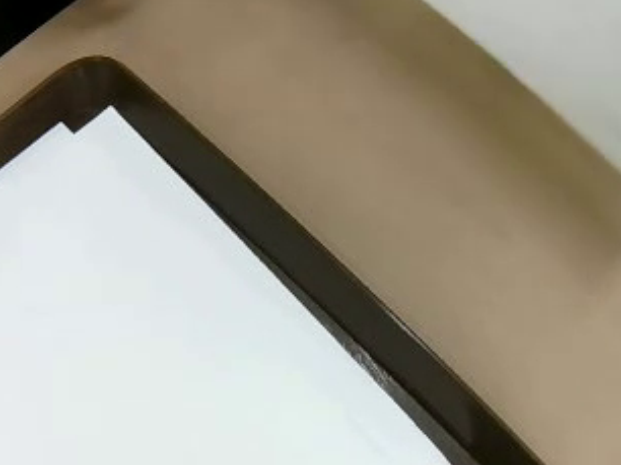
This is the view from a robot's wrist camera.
Measured in 3D, the distance from the surface at 226,59 to the surface at 303,352 is twenty centimetres.
Measured in 3D, the distance from the surface at 100,388 to the surface at 65,350 is three centimetres.
Measured in 3D, the distance from the surface at 331,313 to the surface at 469,173 is fourteen centimetres.
Along the camera's viewing axis, the surface at 100,388 is thirty-eight centimetres out.
Of the two, the surface at 65,350 and the surface at 226,59, the one nearest the camera is the surface at 65,350.
Seen from the camera, the surface at 246,128 lies at a depth of forty-six centimetres.
Between the surface at 303,352 and the surface at 469,173, the object deeper in the scene is the surface at 469,173.
The depth of the surface at 331,313 is forty-two centimetres.
